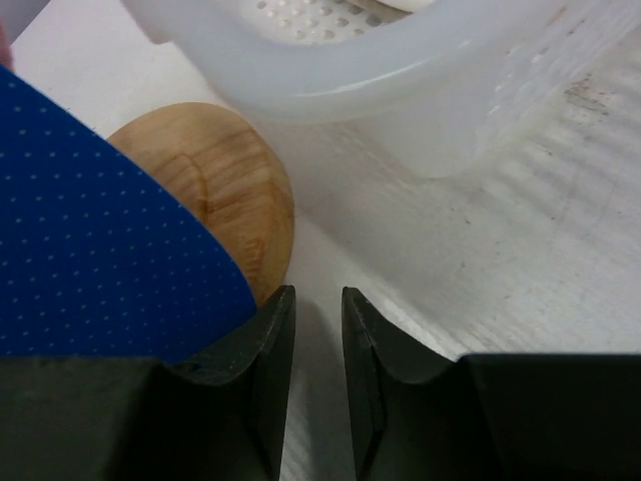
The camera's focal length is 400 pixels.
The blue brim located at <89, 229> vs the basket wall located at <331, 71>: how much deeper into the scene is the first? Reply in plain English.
Estimated 2.1 centimeters.
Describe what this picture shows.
A close view from between two dark gripper fingers shows a blue dotted object, a round wooden piece and a white plastic container on a pale surface.
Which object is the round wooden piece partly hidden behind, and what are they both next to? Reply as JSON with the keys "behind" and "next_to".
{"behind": "blue dotted object", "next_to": "white plastic container"}
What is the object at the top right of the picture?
It is a whitish plastic container or basket with a rounded rim and small holes.
